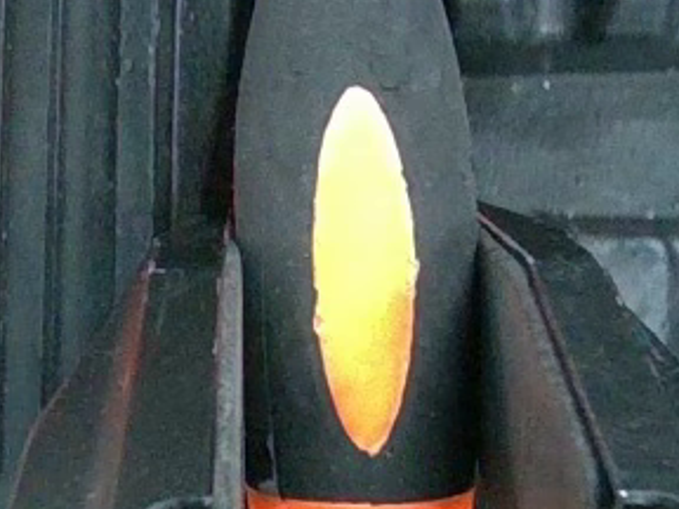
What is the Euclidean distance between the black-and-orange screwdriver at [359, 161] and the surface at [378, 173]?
0.2 centimeters
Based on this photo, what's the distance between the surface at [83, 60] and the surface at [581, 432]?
6.0 centimeters
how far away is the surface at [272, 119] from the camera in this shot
8.0 centimeters
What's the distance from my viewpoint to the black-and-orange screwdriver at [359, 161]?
7.8 centimeters
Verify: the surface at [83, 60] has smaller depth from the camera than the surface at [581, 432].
nope
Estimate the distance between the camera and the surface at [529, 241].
8.2 centimeters
